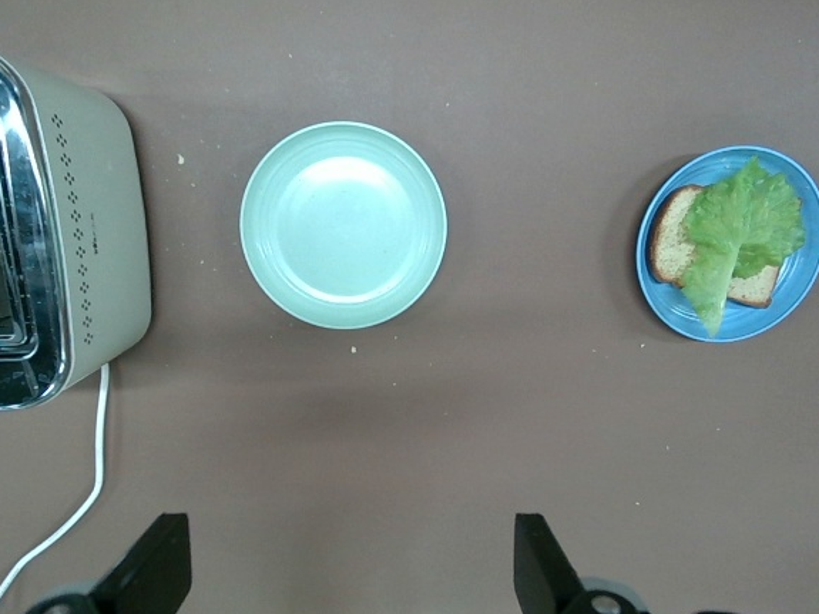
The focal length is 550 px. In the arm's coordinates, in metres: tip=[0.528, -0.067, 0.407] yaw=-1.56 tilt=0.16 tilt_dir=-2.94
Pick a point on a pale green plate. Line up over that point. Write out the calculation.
Pale green plate: pixel (343, 225)
Where the gripper would land: (366, 280)
Gap right in the image ≈ -0.020 m
Gap up in the image ≈ 0.055 m
Image right, in the arm's axes = (cos(yaw), sin(yaw)) = (cos(-1.56), sin(-1.56)) = (0.011, -1.000)
Image up, in the arm's axes = (-sin(yaw), cos(yaw)) = (1.000, 0.011)
Move = gap right * image right + gap up * image up = -0.020 * (0.011, -1.000) + 0.055 * (1.000, 0.011) = (0.055, 0.021) m
Goal = tip + move = (0.528, -0.067) + (0.055, 0.021) = (0.583, -0.046) m
Distance to move = sqrt(0.055^2 + 0.021^2) = 0.059 m
Lined up already (within 0.02 m)? 0.059 >= 0.02, so no
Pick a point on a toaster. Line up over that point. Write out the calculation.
Toaster: pixel (86, 241)
Where the gripper would land: (366, 280)
Gap right in the image ≈ -0.206 m
Gap up in the image ≈ 0.060 m
Image right, in the arm's axes = (cos(yaw), sin(yaw)) = (cos(-1.56), sin(-1.56)) = (0.011, -1.000)
Image up, in the arm's axes = (-sin(yaw), cos(yaw)) = (1.000, 0.011)
Move = gap right * image right + gap up * image up = -0.206 * (0.011, -1.000) + 0.060 * (1.000, 0.011) = (0.058, 0.207) m
Goal = tip + move = (0.528, -0.067) + (0.058, 0.207) = (0.586, 0.140) m
Distance to move = sqrt(0.058^2 + 0.207^2) = 0.215 m
Lined up already (within 0.02 m)? 0.215 >= 0.02, so no
